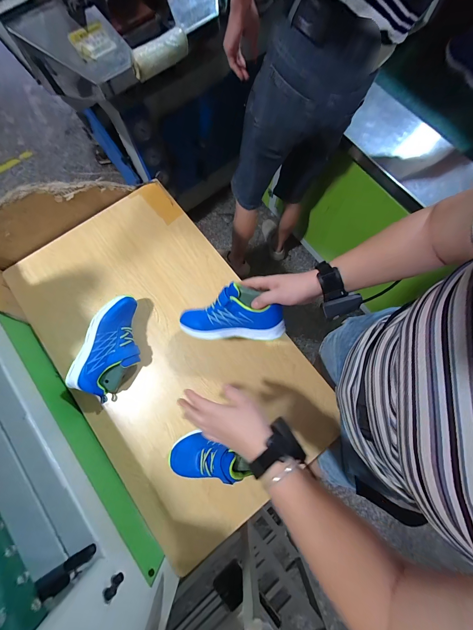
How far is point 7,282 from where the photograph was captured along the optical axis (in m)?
0.632

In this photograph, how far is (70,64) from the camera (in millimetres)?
569

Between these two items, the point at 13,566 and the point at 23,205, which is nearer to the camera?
the point at 13,566

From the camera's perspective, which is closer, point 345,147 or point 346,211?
point 345,147

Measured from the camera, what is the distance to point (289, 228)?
1224mm

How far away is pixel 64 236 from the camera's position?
2.141 ft

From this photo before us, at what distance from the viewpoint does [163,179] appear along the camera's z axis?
115.2cm

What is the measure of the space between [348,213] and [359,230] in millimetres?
112

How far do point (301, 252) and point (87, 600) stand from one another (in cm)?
147.3

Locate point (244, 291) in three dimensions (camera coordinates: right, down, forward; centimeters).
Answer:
(1.6, -4.6, 49.0)

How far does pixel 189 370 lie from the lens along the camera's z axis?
1.913ft

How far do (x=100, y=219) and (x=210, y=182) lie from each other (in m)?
0.868

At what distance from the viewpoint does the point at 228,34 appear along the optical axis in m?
0.724

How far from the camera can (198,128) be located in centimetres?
106.1

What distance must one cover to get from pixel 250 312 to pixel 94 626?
18.48 inches

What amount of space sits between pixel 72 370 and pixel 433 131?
49.76 inches

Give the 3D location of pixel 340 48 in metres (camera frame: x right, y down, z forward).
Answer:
(0.220, -0.566, 0.534)

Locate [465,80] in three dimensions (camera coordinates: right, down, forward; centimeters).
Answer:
(75.5, -77.5, 83.1)

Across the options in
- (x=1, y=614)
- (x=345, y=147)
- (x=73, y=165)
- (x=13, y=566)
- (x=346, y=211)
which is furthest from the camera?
(x=73, y=165)

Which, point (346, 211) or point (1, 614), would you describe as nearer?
point (1, 614)

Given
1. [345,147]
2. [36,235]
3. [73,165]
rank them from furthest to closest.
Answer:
[73,165]
[345,147]
[36,235]

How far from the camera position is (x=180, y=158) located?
116.6cm

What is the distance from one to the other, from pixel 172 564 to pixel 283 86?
1044 millimetres
